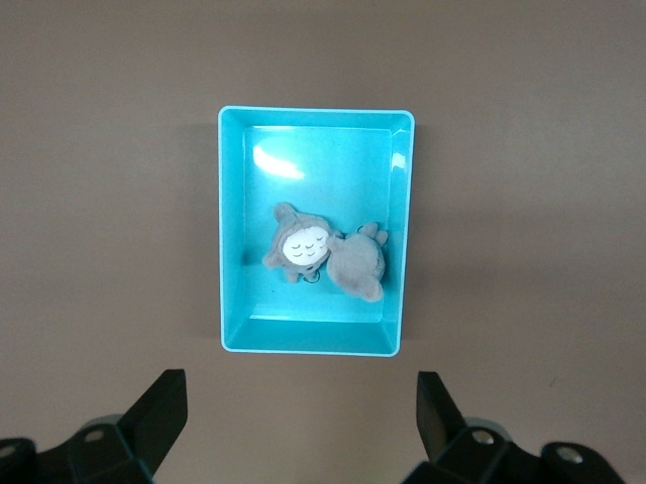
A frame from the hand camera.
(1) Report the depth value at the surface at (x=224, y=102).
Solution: 57.1 centimetres
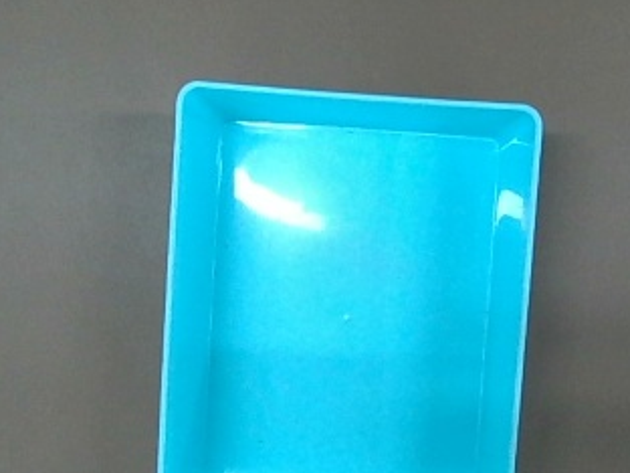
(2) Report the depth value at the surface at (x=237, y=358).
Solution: 62.6 centimetres
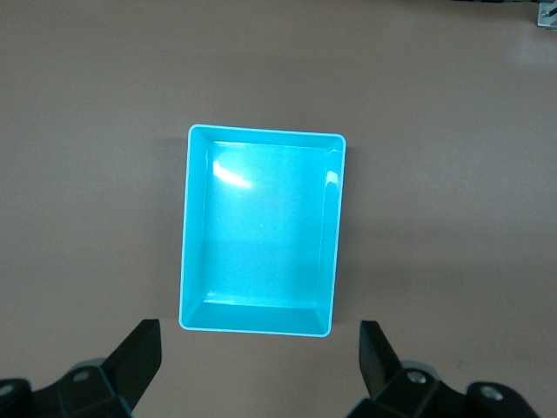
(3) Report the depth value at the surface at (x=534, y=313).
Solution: 65.3 centimetres
